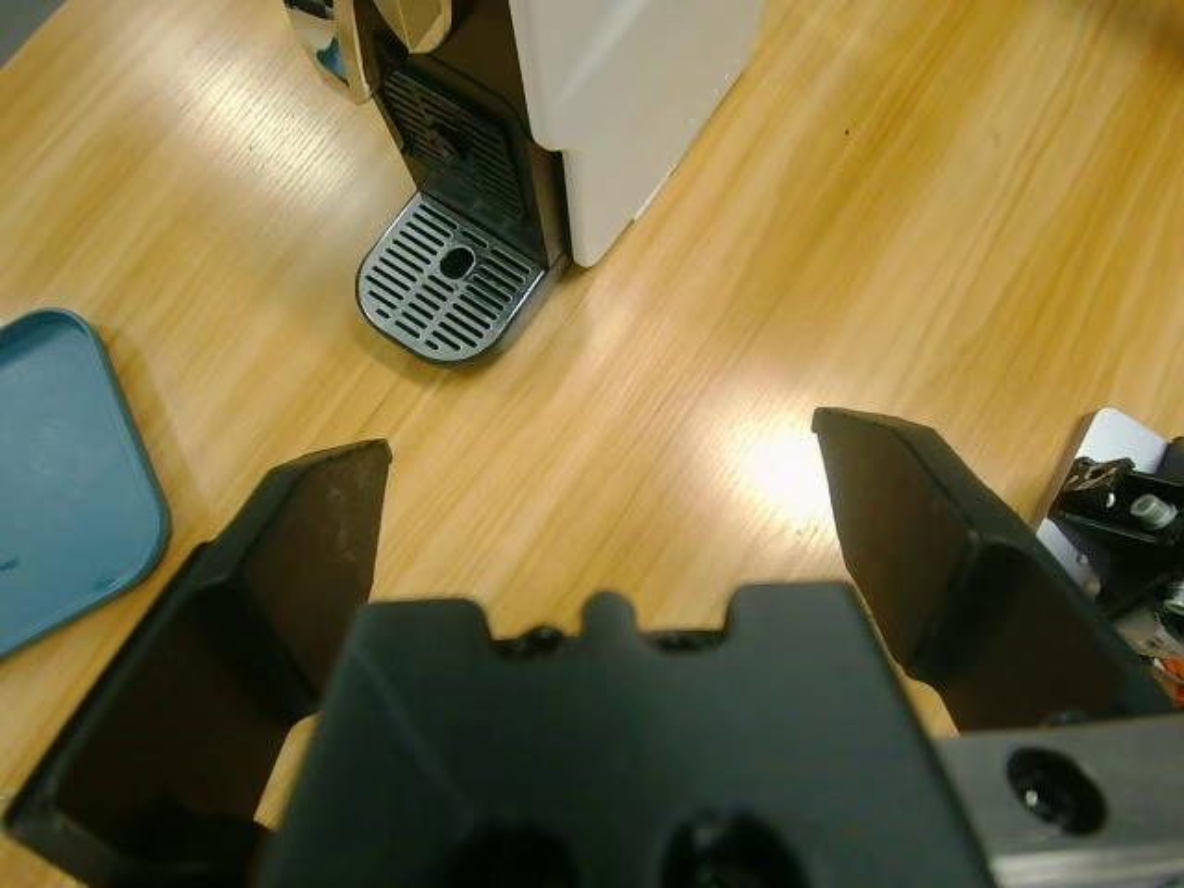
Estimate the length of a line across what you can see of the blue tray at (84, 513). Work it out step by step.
True span: about 15.8 cm
Edges: (84, 320), (84, 611)
Apparent span = 611 - 320 = 291 px
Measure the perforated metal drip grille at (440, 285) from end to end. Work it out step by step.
True span: about 8.2 cm
Edges: (377, 243), (505, 328)
Apparent span = sqrt((505 - 377)^2 + (328 - 243)^2) = 154 px
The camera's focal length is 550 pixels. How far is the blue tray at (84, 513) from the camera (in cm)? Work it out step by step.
Distance = focal length * true span / apparent span = 550 * 15.8 / 291 = 29.9 cm
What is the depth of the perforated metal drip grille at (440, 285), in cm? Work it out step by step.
Distance = focal length * true span / apparent span = 550 * 8.2 / 154 = 29.3 cm
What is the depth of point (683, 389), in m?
0.303
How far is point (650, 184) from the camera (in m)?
0.305
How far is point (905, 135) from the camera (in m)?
0.328
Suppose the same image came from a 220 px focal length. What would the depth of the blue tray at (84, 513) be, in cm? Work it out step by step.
Distance = focal length * true span / apparent span = 220 * 15.8 / 291 = 11.9 cm
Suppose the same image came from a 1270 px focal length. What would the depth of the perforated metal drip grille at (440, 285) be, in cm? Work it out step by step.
Distance = focal length * true span / apparent span = 1270 * 8.2 / 154 = 67.6 cm
